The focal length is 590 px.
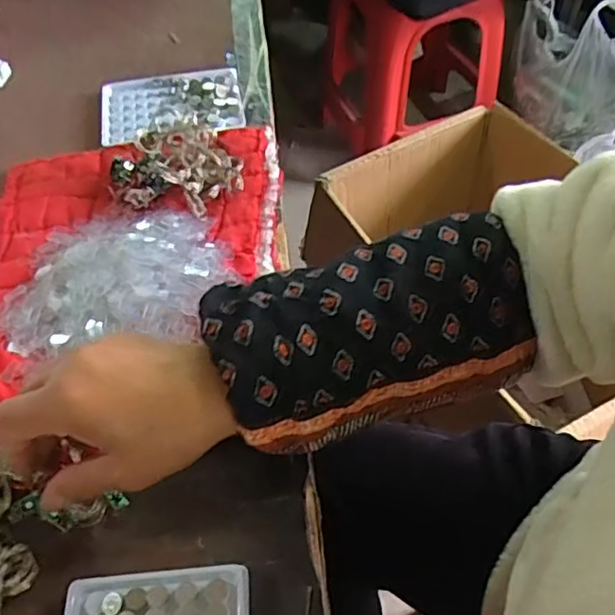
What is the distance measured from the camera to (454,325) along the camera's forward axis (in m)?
0.309

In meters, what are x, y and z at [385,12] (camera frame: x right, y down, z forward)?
(0.169, -0.623, 1.317)

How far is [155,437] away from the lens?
11.29 inches

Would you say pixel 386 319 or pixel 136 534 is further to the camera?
pixel 136 534

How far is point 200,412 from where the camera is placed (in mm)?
293

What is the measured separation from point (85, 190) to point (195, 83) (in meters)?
0.159

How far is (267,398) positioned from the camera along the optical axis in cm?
28.5

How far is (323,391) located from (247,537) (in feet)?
0.374

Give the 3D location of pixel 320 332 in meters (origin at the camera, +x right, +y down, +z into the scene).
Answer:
(0.007, 0.013, 0.294)

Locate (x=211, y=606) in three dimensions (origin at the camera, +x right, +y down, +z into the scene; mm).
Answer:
(-51, 159, 305)

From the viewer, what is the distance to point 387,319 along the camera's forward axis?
0.302 meters

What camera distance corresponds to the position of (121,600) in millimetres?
307

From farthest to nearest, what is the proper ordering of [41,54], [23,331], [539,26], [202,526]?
[539,26] → [41,54] → [23,331] → [202,526]

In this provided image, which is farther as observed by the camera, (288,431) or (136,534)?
(136,534)

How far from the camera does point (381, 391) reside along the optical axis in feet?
1.014

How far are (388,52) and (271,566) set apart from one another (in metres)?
1.292

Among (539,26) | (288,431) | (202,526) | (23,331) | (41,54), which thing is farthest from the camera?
(539,26)

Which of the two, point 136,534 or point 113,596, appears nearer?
point 113,596

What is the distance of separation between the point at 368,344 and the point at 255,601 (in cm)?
15.4

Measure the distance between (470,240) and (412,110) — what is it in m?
1.567

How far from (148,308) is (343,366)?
0.190 meters

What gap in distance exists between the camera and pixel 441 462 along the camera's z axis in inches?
19.14

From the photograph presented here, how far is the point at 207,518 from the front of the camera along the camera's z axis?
1.162 ft
